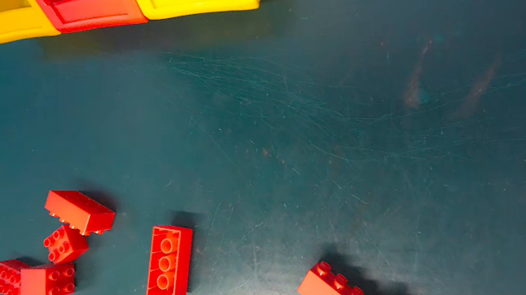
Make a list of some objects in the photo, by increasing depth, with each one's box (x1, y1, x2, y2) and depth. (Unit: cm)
- red toy brick: [45, 190, 116, 236], 30.7 cm
- red toy brick: [43, 224, 89, 264], 32.5 cm

